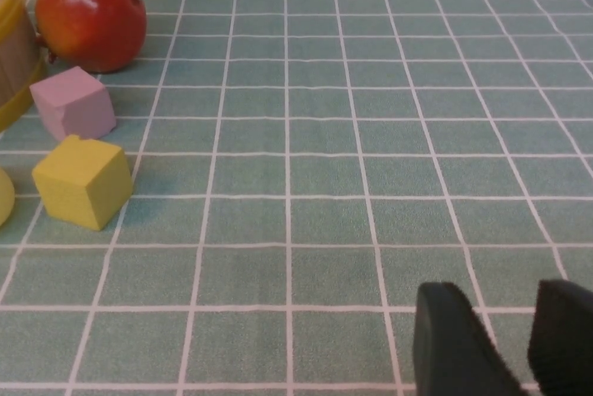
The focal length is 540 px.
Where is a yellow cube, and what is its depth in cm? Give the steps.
Location: (81, 175)
Edge pixels: (36, 167), (131, 195)
Apparent size = √((131 - 36)² + (195 - 167)²) = 99 px
Actual size ≈ 5.4 cm
Distance = focal length × actual size / apparent size = 540 × 5.4 / 99 = 29.5 cm
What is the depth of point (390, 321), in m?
0.264
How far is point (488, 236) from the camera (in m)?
0.303
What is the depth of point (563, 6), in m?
0.509
